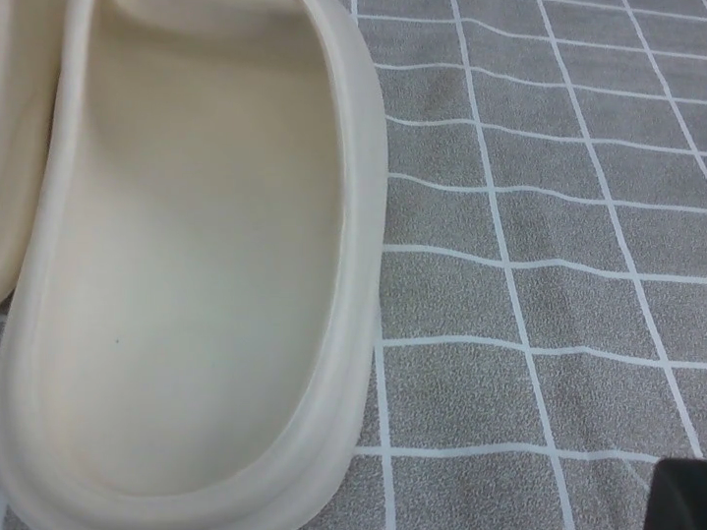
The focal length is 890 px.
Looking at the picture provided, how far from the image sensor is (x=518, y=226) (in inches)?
12.52

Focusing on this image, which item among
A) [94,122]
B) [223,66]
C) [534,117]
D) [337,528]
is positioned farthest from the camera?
[534,117]

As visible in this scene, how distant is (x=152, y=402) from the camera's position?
0.218 m

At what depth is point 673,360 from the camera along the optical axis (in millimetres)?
282

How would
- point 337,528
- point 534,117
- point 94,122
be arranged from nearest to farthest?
point 337,528 → point 94,122 → point 534,117

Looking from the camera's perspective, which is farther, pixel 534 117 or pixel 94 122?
pixel 534 117

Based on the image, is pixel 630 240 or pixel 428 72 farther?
pixel 428 72

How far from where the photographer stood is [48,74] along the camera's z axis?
0.940ft

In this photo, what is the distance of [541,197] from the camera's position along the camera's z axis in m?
0.332

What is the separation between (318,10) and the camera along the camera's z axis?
25.7 centimetres

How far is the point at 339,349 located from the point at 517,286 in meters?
0.096

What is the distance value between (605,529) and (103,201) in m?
0.165

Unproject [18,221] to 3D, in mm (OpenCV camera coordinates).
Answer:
(-93, -12, 250)

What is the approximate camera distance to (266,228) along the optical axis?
0.879 feet

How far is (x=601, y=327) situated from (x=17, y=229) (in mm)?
180

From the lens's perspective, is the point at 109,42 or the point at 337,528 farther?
the point at 109,42

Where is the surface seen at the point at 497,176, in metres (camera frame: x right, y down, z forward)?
(0.054, -0.033, 0.337)

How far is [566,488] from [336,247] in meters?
0.091

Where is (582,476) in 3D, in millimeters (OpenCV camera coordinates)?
(63, 59, 243)

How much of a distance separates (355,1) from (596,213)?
0.533 feet

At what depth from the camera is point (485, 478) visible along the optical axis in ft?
0.779

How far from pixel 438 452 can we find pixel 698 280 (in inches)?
5.09

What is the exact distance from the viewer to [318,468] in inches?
8.32
